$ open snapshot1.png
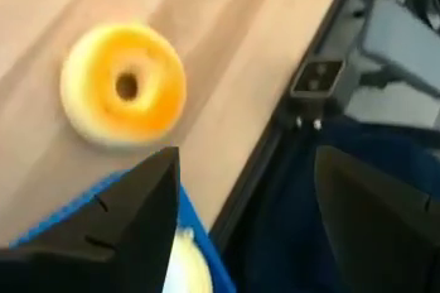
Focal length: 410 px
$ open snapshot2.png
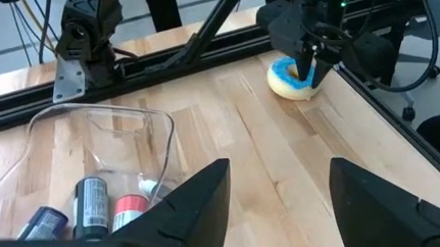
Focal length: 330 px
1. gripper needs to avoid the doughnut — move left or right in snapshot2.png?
left
